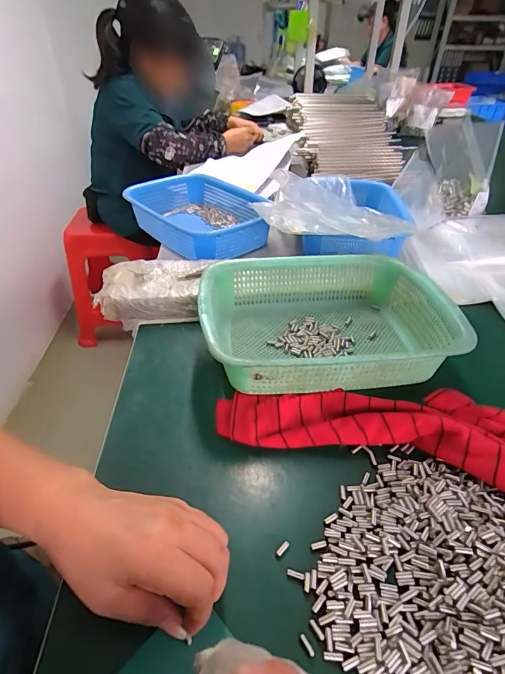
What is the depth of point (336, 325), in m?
0.45
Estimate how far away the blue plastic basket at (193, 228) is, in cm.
75.3
